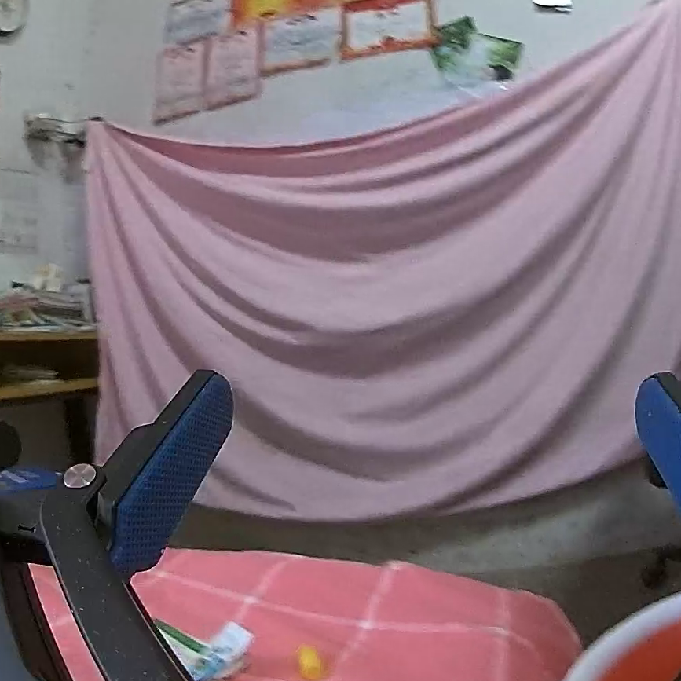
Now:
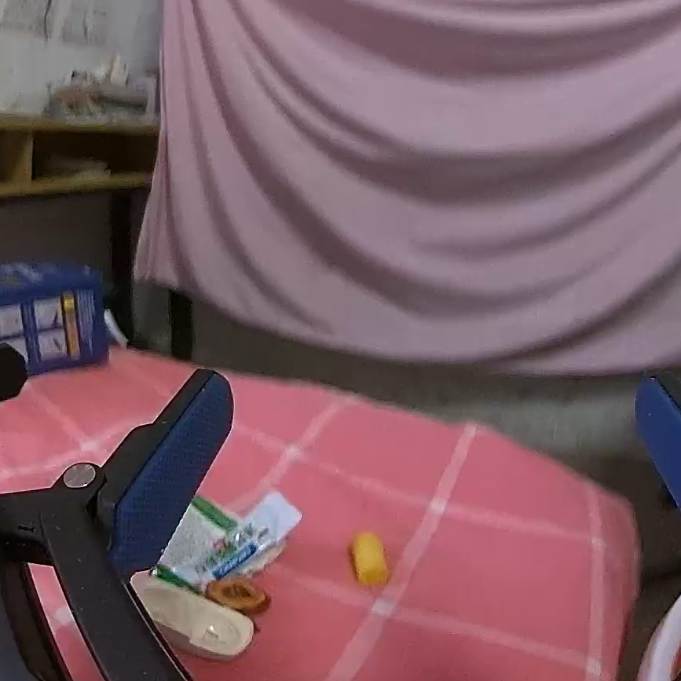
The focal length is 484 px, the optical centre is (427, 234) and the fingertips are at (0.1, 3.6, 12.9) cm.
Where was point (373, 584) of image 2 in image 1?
[315, 678]
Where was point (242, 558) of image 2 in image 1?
[215, 668]
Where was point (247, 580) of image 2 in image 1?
out of view
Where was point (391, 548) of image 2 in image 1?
[327, 654]
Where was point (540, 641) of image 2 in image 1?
out of view
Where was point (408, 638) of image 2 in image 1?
out of view
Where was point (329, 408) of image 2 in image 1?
[276, 565]
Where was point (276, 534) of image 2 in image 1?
[238, 651]
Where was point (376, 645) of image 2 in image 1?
out of view
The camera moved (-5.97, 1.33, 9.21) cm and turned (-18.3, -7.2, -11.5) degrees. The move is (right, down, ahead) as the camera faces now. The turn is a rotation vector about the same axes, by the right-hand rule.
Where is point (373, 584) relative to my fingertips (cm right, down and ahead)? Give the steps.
Match in image 1: (315, 678)
Lens distortion: too large to triangulate
Estimated depth ≈ 18.8 cm
Right of the camera ≈ -2.6 cm
Down from the camera ≈ 16.9 cm
Offset = (right, down, depth) − fingertips = (-2.6, 16.9, 18.8) − (0.1, 3.6, 12.9) = (-2.7, 13.3, 5.9) cm
Between the fingers? no
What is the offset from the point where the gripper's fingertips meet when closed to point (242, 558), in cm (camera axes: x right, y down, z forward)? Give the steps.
Match in image 1: (215, 668)
Lens distortion: too large to triangulate
Estimated depth ≈ 17.9 cm
Right of the camera ≈ -8.8 cm
Down from the camera ≈ 15.4 cm
Offset = (right, down, depth) − fingertips = (-8.8, 15.4, 17.9) − (0.1, 3.6, 12.9) = (-8.9, 11.8, 5.0) cm
Between the fingers? no
